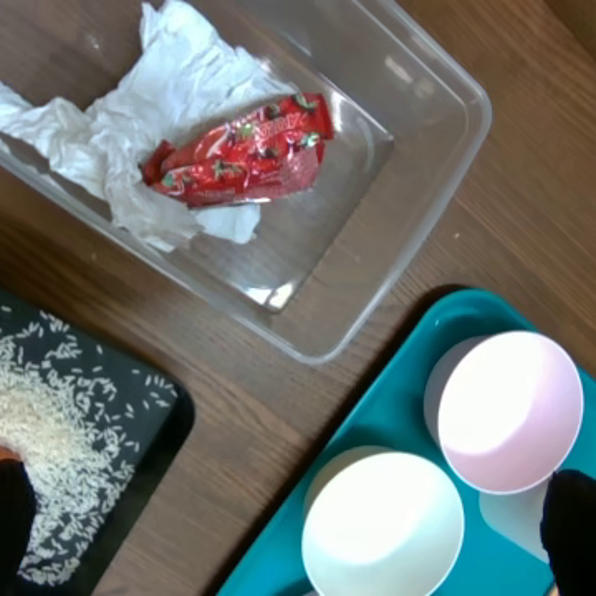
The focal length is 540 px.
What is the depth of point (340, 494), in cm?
39.6
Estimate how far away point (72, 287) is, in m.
0.352
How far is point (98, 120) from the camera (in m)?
0.318
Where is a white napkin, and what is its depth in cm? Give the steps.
Pixel: (197, 80)
Endpoints: (91, 190), (215, 33)
Size in the image = sqrt((215 - 91)^2 + (190 - 33)^2) = 200 px
Physical size: about 12.4 cm
Distance = focal length * physical size / size in the image = 540 * 12.4 / 200 = 33.5 cm
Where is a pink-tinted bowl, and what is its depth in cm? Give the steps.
Pixel: (510, 404)
Endpoints: (509, 333), (509, 492)
Size in the image = 492 - 333 = 159 px
Physical size: about 11.8 cm
Distance = focal length * physical size / size in the image = 540 * 11.8 / 159 = 40.1 cm
